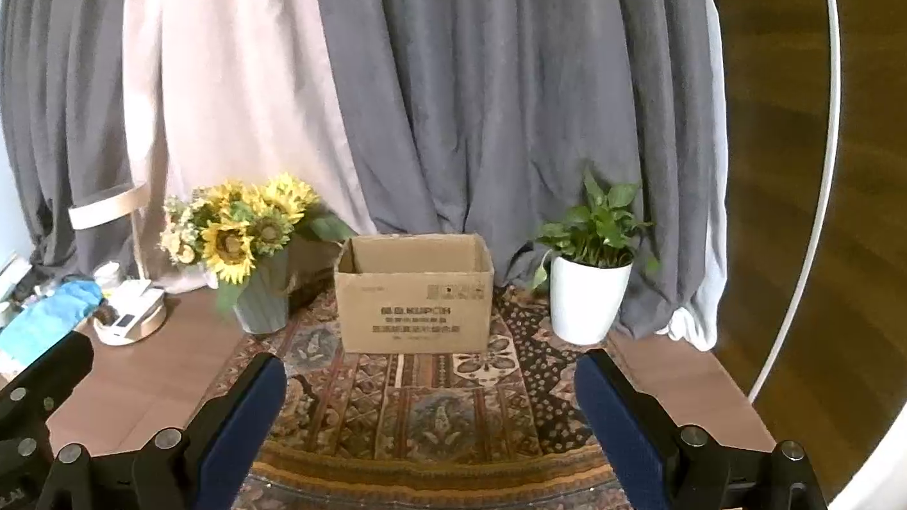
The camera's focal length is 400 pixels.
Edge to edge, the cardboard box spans 22.6 centimetres.
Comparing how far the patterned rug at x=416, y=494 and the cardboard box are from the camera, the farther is the cardboard box.
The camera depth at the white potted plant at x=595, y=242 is 59.9 centimetres.
